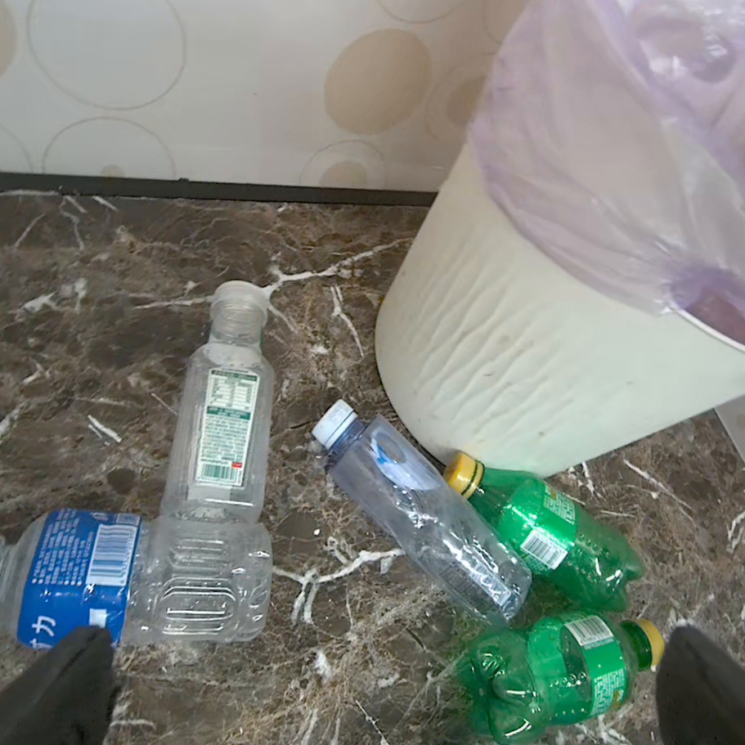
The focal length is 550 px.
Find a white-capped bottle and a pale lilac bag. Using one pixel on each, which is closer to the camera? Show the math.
White-capped bottle: at (230, 379), depth ≈ 35.2 cm
Pale lilac bag: at (715, 171), depth ≈ 21.2 cm
Depths: 21.2 < 35.2
Closer: pale lilac bag
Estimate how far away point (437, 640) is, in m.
0.388
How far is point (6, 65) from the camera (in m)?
0.387
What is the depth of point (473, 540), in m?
0.376
